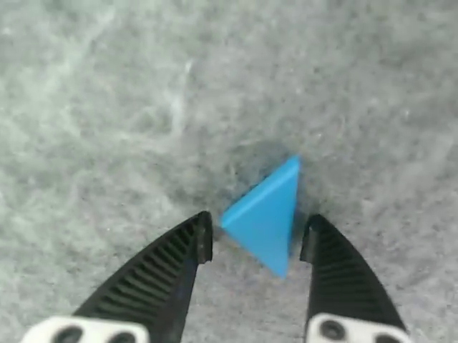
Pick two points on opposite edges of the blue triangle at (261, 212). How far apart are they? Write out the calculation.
True size ≈ 2.3 cm
Endpoints: (229, 207), (294, 217)
Apparent size = √((294 - 229)² + (217 - 207)²) = 66 px
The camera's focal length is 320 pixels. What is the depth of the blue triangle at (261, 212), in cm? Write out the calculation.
Distance from the camera = focal length × true size / apparent size = 320 × 2.3 / 66 = 11.2 cm
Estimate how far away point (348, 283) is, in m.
0.089
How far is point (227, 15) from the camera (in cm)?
9.2
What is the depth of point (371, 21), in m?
0.092
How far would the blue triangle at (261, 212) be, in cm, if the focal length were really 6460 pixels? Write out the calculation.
Distance from the camera = focal length × true size / apparent size = 6460 × 2.3 / 66 = 225.1 cm
